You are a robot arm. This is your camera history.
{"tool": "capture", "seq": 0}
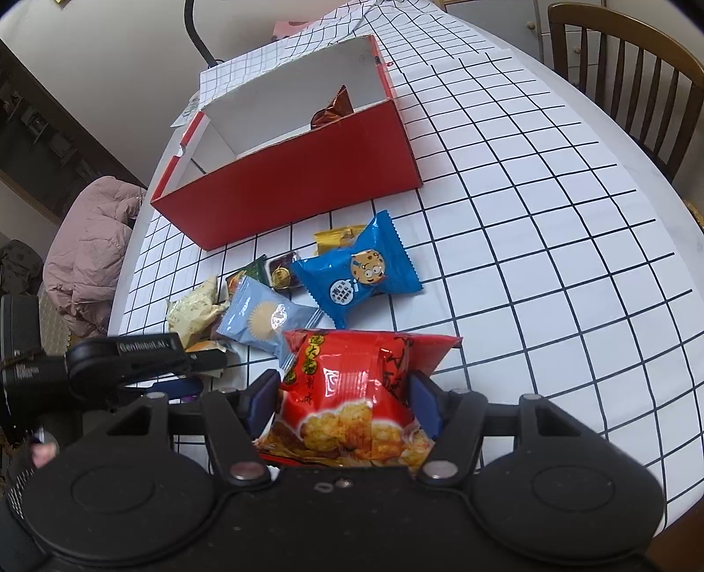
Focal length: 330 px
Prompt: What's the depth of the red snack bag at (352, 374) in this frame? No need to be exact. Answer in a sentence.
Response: The camera is separated from the red snack bag at (352, 374) by 0.12 m.

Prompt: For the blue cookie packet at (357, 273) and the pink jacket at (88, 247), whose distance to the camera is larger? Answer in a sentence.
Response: Seen from the camera, of the blue cookie packet at (357, 273) and the pink jacket at (88, 247) the further one is the pink jacket.

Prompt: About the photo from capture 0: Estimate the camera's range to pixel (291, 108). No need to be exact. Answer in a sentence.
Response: The estimated depth of pixel (291, 108) from the camera is 0.42 m.

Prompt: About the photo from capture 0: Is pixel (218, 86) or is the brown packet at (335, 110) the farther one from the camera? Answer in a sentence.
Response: Between the brown packet at (335, 110) and pixel (218, 86), the one that lies farther from the camera is pixel (218, 86).

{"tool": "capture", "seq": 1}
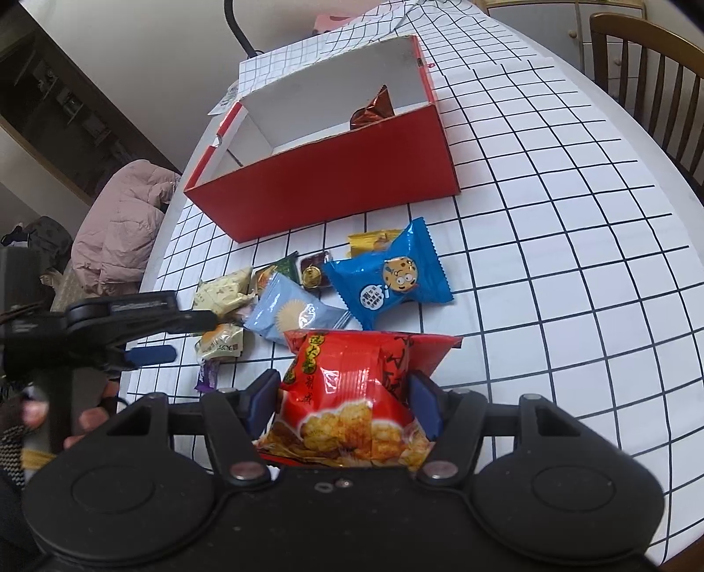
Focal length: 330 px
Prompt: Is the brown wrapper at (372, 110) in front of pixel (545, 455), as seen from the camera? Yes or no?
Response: No

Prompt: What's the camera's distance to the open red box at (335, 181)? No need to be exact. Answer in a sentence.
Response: Along the camera's viewing axis, the open red box at (335, 181) is 0.29 m out.

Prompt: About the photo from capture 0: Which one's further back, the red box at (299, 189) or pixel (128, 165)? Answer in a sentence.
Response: Depth comparison of the red box at (299, 189) and pixel (128, 165): the farther is pixel (128, 165).

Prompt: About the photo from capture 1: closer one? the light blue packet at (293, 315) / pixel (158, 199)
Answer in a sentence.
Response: Between the light blue packet at (293, 315) and pixel (158, 199), the one closer to the camera is the light blue packet at (293, 315).

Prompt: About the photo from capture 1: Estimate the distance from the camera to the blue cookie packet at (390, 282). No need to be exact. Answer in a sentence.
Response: The picture puts the blue cookie packet at (390, 282) at a depth of 0.24 m.

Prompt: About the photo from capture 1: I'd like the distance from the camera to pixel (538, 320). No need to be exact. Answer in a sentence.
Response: From where the picture was taken, pixel (538, 320) is about 0.22 m away.

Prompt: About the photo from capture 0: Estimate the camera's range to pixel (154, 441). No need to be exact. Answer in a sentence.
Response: The distance between the camera and pixel (154, 441) comes out to 0.06 m.

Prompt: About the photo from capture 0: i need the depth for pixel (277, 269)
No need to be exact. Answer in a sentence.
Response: Pixel (277, 269) appears at a camera distance of 0.30 m.

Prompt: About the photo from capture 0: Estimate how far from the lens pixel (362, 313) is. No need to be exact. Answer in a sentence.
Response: The distance between the lens and pixel (362, 313) is 0.27 m.

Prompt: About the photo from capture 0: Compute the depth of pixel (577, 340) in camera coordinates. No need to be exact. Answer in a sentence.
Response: In camera coordinates, pixel (577, 340) has a depth of 0.20 m.

